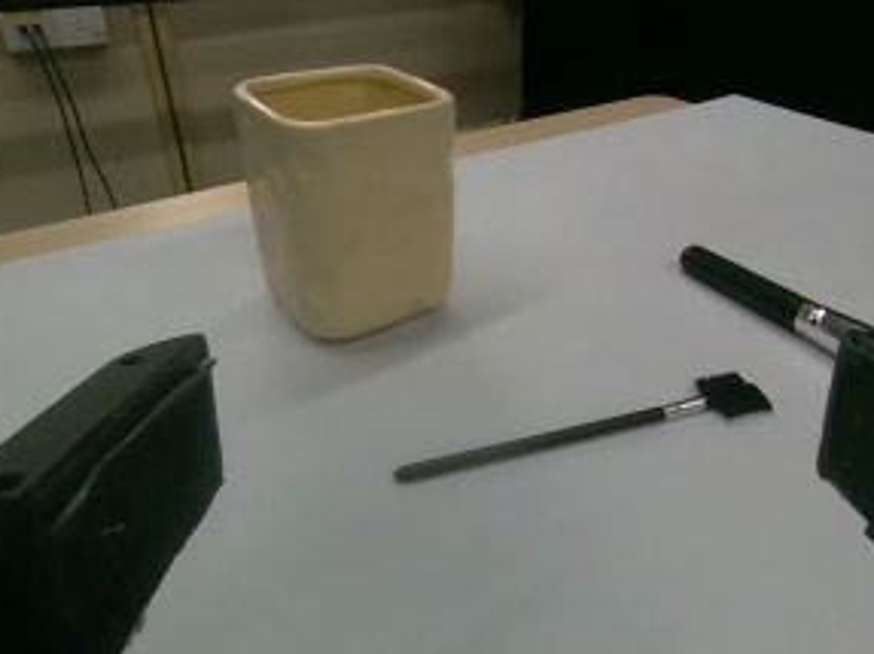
Where, left or right, would the thin black brush located at (586, 433) be in a top-bottom flipped copy of the picture?
Answer:
Right.
Is the claim 'the thin black brush located at (586, 433) is not on the right side of the photo' correct?
Answer:
No.
Which word wrongly describes where the thicker black makeup brush located at (768, 296) is relative to the cream square cup, right or left?
Answer:
Left.
From the camera's viewpoint, on which side of the thicker black makeup brush located at (768, 296) is the cream square cup not located: right or left?
Answer:
Right.
If you crop this photo from the top edge downward, is the thicker black makeup brush located at (768, 296) the last of the two to be cut away, compared with the cream square cup?
Answer:
Yes.
